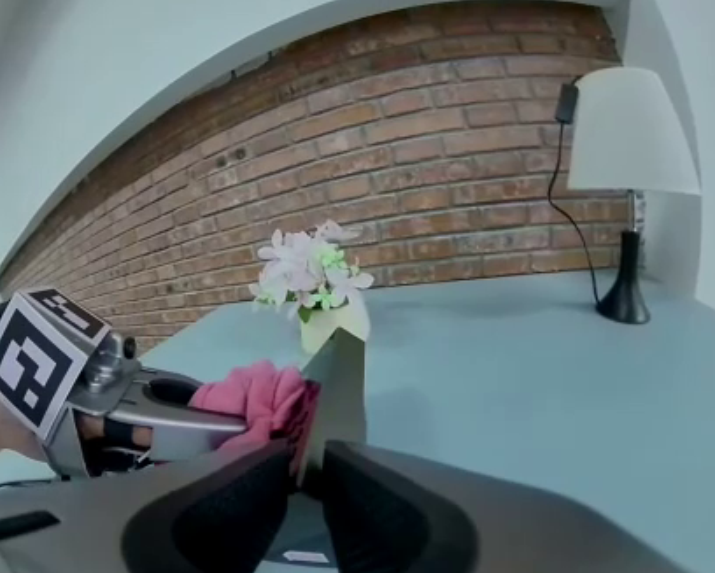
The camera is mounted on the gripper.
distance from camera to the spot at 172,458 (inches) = 4.7
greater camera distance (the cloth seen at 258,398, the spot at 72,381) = cloth seen at 258,398
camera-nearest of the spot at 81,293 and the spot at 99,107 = spot at 99,107
